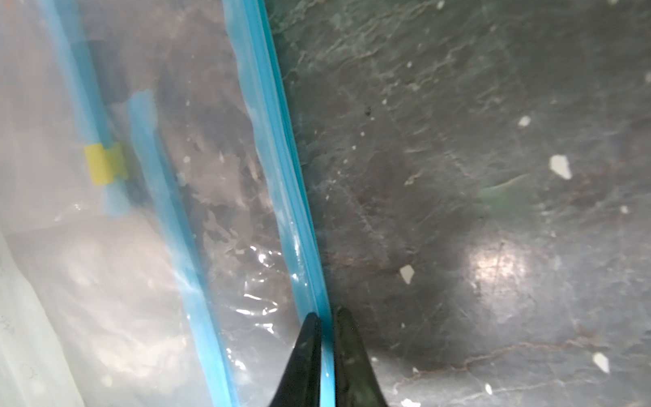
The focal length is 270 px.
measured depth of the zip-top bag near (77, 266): 0.120 m
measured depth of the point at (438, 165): 0.075 m
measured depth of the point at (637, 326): 0.075 m
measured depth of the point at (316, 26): 0.072 m
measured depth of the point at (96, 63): 0.091 m
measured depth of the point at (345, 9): 0.069 m
